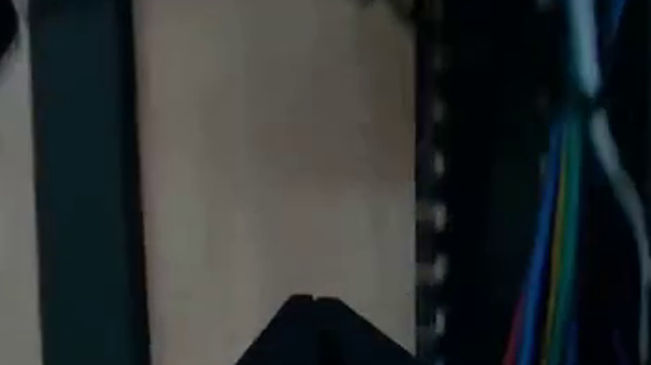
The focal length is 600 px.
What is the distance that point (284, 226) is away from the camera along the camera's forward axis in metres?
0.20

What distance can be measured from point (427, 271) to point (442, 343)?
0.069 feet

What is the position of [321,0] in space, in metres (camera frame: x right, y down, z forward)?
(-0.002, -0.060, 0.206)

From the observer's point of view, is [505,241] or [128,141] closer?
[505,241]

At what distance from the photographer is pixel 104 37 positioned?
0.24 m

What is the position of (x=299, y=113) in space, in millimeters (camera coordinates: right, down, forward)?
(-9, -23, 206)

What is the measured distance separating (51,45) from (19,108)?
1.28 inches

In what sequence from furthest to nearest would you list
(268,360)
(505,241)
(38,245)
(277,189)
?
(38,245), (277,189), (505,241), (268,360)

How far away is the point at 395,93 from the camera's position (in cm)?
19.4

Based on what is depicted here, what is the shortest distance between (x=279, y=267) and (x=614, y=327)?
0.326 feet

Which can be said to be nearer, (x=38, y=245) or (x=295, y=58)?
(x=295, y=58)

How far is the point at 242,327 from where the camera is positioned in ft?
0.68

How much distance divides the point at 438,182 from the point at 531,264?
0.03 meters

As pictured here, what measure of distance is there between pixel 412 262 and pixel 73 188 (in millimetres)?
142

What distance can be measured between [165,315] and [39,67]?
12.4cm

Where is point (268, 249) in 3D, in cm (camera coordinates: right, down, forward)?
(-2.0, 2.3, 20.6)

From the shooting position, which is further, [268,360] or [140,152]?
[140,152]

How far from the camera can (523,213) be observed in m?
0.17

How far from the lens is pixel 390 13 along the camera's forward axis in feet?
0.65

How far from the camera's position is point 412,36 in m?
0.19

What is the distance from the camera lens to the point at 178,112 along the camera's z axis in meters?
0.23

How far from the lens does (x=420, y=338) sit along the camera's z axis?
18.0 centimetres

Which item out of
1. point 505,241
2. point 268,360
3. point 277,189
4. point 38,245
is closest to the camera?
point 268,360
